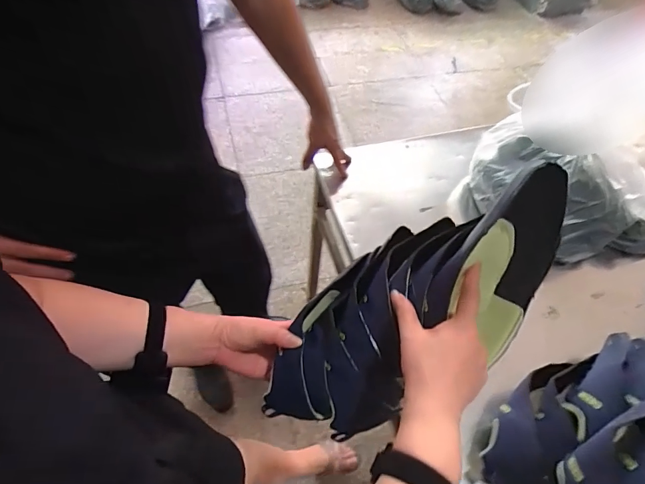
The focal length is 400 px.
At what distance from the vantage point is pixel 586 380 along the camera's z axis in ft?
1.948

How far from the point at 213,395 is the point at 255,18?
1129 mm

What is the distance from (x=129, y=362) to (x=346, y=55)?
2.431 meters

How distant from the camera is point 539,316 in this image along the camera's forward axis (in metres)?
0.744

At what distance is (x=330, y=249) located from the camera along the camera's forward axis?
1.016m

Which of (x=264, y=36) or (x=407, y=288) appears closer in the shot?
(x=407, y=288)

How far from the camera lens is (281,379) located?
0.509m

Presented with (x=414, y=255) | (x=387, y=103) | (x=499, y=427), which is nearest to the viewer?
(x=414, y=255)

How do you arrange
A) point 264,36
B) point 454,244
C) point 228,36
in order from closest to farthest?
1. point 454,244
2. point 264,36
3. point 228,36

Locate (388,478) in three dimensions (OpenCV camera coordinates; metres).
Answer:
(0.051, 0.181, 0.306)

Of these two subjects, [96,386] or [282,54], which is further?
[282,54]

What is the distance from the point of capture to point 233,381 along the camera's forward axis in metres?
1.342

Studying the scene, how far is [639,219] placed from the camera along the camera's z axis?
0.782m

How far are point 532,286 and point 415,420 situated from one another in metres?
0.236

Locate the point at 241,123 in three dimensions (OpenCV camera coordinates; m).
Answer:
(-0.446, -0.655, 2.205)

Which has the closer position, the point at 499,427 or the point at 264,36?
the point at 499,427

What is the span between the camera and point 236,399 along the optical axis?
1.330 m

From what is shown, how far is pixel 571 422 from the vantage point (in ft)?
1.801

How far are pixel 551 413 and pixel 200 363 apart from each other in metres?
0.494

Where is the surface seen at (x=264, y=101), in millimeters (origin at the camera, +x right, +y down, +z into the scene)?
(-328, -801, 2276)

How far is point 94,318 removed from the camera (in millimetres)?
449

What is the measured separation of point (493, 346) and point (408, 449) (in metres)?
0.187

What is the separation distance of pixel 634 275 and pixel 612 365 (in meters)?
0.327
